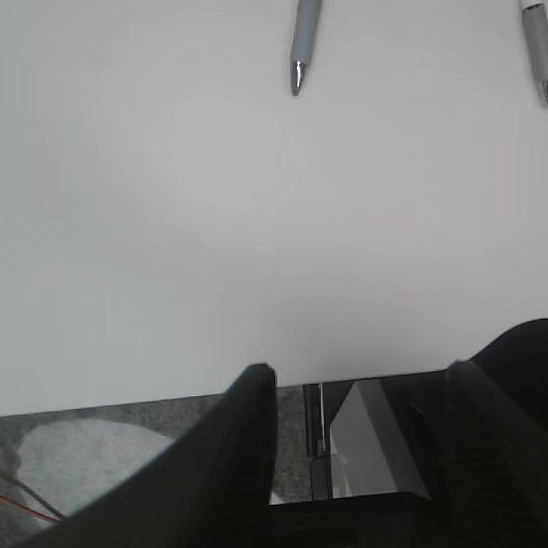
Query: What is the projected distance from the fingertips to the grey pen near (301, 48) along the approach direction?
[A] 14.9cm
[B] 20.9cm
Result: B
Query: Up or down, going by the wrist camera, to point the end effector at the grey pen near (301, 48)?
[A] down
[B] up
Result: B
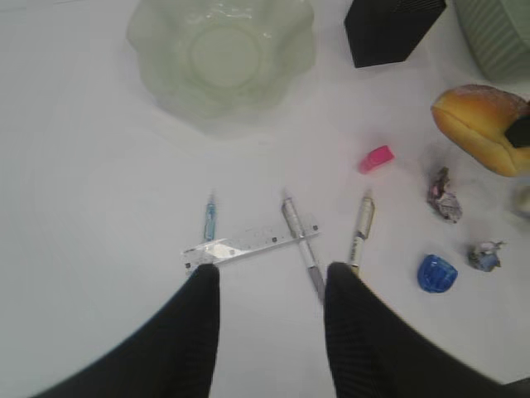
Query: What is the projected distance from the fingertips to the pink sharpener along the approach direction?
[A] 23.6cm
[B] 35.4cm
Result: B
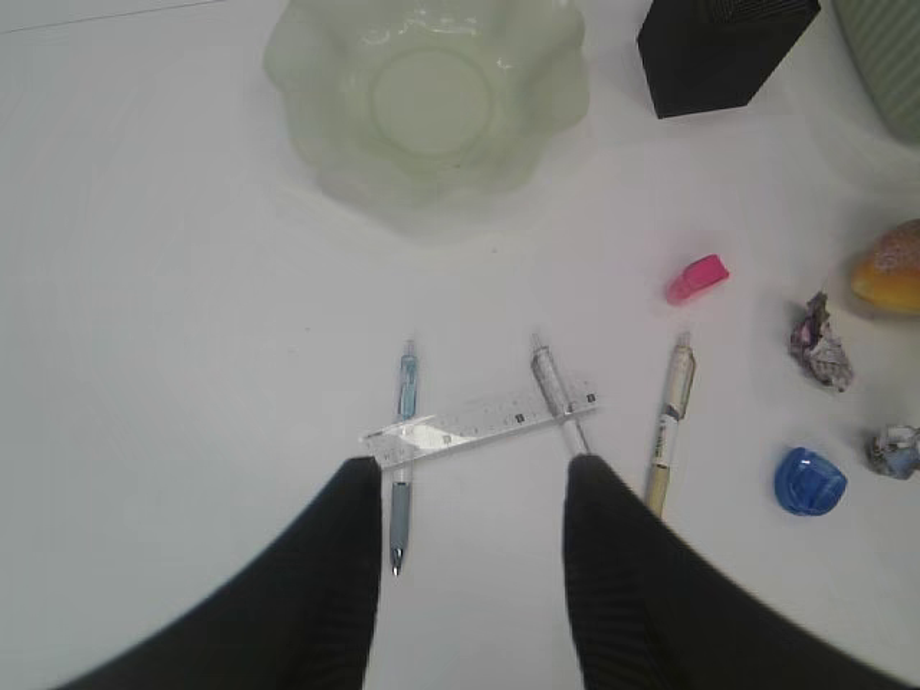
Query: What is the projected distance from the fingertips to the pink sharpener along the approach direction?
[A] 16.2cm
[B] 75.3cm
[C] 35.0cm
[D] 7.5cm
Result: C
